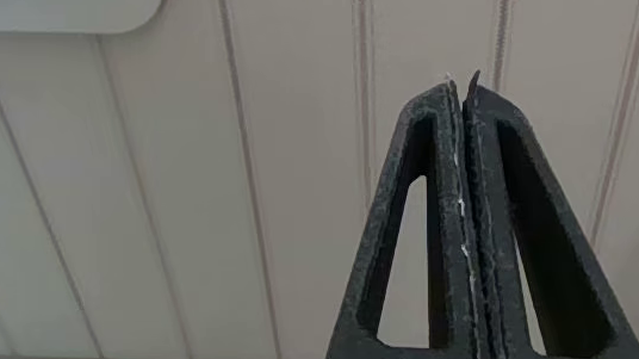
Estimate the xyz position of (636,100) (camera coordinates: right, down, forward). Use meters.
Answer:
(0.293, -0.073, 0.683)

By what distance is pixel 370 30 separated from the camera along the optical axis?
0.663 m

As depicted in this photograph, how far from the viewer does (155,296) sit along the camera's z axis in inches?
37.36

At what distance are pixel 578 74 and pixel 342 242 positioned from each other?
32.3 cm

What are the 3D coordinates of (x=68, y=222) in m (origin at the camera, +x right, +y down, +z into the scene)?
(-0.273, 0.046, 0.866)

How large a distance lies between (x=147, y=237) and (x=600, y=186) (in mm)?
494

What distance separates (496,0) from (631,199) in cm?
28.0

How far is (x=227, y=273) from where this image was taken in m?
0.911

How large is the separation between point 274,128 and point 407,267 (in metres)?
0.234

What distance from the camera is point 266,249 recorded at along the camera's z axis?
0.875 m

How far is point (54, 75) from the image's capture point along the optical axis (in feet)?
2.378

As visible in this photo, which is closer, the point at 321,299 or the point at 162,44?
the point at 162,44

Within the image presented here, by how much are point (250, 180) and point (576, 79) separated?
1.121 feet

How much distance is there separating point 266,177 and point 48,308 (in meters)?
0.370

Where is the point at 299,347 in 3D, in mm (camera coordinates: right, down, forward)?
(-24, 215, 1001)

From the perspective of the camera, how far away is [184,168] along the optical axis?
2.613 feet

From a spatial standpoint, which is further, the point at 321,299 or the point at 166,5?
the point at 321,299

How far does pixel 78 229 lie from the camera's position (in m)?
0.874

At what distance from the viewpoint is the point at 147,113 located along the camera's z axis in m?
0.749

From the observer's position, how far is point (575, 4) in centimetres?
62.4
